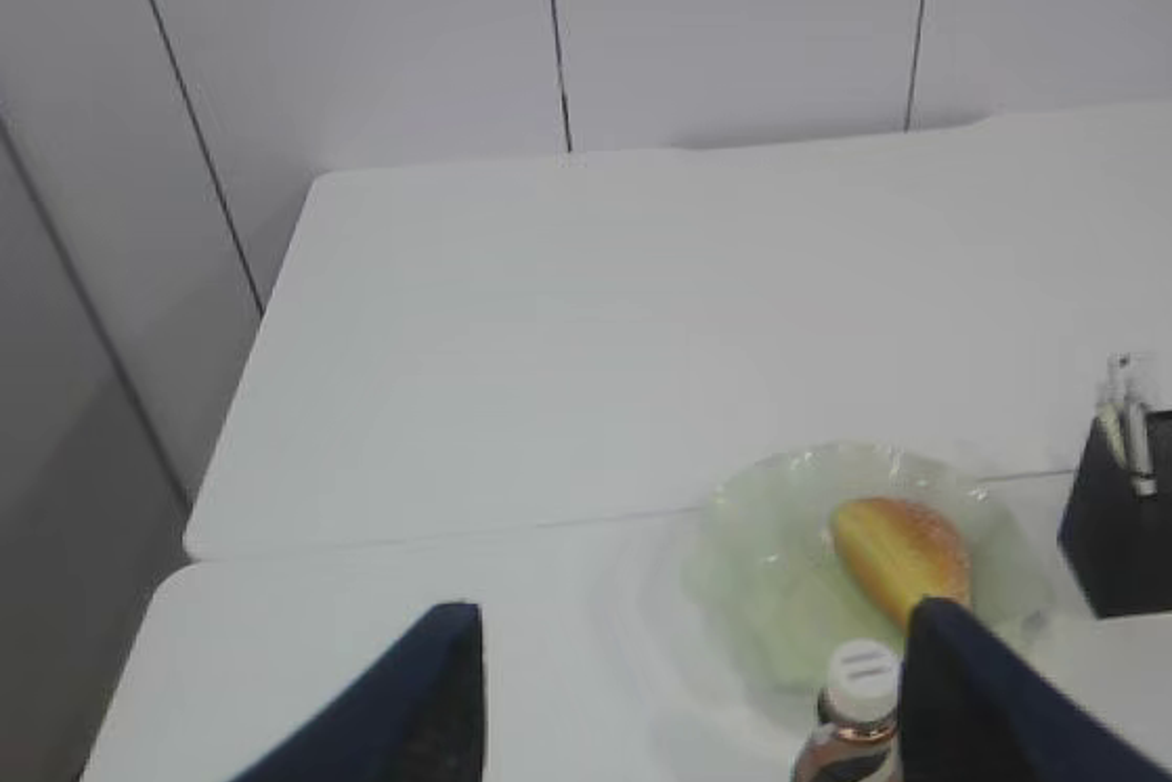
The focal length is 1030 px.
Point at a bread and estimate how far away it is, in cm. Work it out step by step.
Position in the image: (902, 550)
Edge pixels: (852, 574), (958, 536)
Size in the image = √((958 − 852)² + (574 − 536)²) = 113 px
Real size ≈ 7.1 cm
Distance = focal length × real size ÷ size in the image = 1030 × 7.1 ÷ 113 = 64.7 cm
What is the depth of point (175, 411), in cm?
139.9
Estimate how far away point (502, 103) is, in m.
1.148
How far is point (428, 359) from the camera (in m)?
0.908
